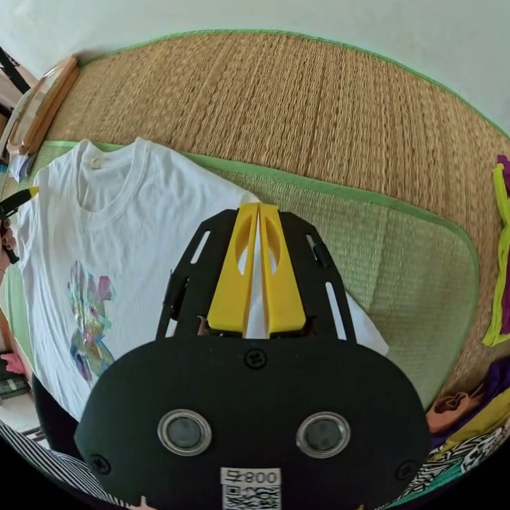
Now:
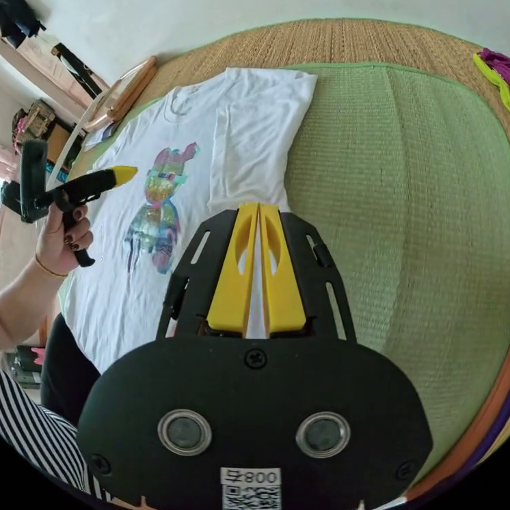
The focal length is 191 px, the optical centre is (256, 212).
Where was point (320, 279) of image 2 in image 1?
on the gripper
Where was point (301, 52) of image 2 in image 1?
[262, 124]
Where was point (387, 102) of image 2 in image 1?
[363, 289]
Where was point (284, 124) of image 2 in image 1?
hidden
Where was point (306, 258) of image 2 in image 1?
on the gripper
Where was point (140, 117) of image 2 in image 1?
[50, 169]
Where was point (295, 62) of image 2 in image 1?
[249, 151]
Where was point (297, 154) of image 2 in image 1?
hidden
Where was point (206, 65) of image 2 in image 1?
[125, 97]
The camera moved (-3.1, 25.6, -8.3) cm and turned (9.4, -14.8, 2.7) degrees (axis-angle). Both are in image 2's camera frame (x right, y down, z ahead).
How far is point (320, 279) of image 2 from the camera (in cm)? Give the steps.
Match in image 1: it moves with the camera, so can't triangulate
Estimated depth: about 7.3 cm
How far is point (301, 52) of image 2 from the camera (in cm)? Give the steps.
Match in image 1: (262, 124)
Lens distortion: too large to triangulate
Estimated depth: about 31.0 cm
